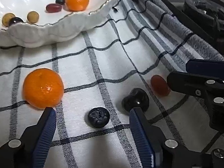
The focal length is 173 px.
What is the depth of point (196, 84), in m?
0.120
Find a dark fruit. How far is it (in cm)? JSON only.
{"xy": [135, 98], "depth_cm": 16.7}
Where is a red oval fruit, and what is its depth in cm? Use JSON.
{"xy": [160, 85], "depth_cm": 19.1}
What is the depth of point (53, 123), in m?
0.107
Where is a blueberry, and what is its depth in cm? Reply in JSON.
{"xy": [98, 116], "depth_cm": 16.4}
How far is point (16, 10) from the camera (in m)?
0.330
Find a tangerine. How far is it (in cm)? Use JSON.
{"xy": [43, 88], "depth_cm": 16.5}
